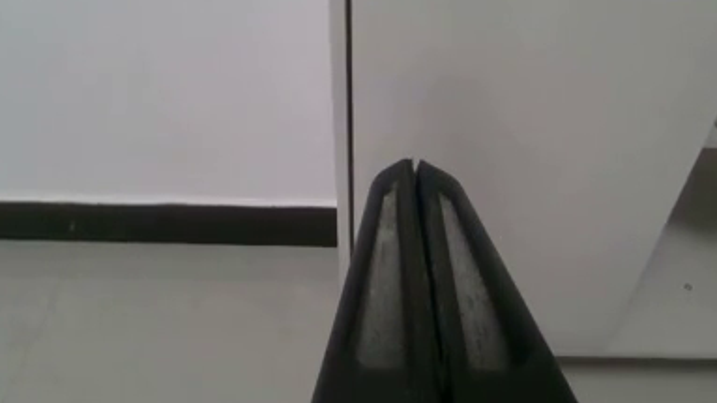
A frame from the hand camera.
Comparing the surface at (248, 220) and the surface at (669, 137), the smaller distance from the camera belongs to the surface at (669, 137).
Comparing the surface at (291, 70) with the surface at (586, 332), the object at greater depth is the surface at (291, 70).
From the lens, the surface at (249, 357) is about 732 millimetres away.
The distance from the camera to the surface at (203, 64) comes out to 672 millimetres.
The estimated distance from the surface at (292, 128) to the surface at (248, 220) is 157 millimetres.
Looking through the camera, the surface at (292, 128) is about 728 millimetres away.
